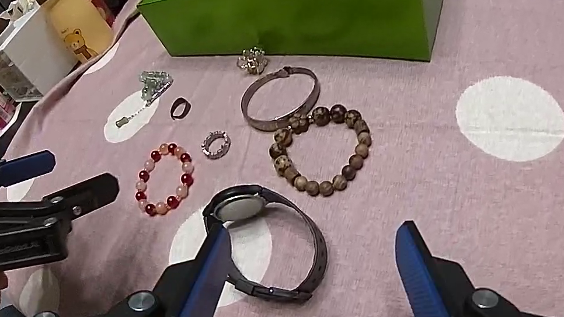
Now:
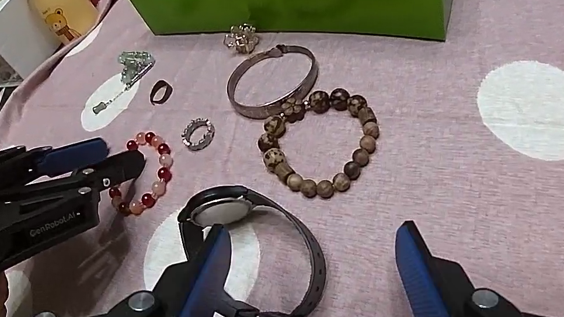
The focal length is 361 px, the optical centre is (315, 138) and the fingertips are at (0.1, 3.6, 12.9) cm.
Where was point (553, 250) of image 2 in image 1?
[520, 235]
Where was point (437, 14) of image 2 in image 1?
[423, 39]
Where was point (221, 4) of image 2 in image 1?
[233, 30]
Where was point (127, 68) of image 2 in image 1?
[147, 86]
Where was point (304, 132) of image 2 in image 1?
[308, 142]
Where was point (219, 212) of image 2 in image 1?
[238, 208]
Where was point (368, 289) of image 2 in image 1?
[362, 269]
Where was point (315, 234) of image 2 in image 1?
[319, 225]
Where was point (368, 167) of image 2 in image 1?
[362, 170]
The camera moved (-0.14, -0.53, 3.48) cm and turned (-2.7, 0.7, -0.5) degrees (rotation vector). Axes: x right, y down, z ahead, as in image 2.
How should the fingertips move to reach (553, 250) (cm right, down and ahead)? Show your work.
In image 1: (520, 235)
Lens distortion: too large to triangulate
Depth ≈ 12.5 cm
Right of the camera ≈ 10.3 cm
Down from the camera ≈ 4.8 cm
From the fingertips = (right, down, depth) − fingertips = (10.3, 4.8, 12.5) − (0.1, 3.6, 12.9) = (10.2, 1.2, -0.4) cm
Between the fingers? no
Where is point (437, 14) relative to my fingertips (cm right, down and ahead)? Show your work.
In image 1: (423, 39)
Lens distortion: too large to triangulate
Depth ≈ 19.5 cm
Right of the camera ≈ 7.2 cm
Down from the camera ≈ -7.3 cm
From the fingertips = (right, down, depth) − fingertips = (7.2, -7.3, 19.5) − (0.1, 3.6, 12.9) = (7.1, -10.9, 6.6) cm
Between the fingers? no
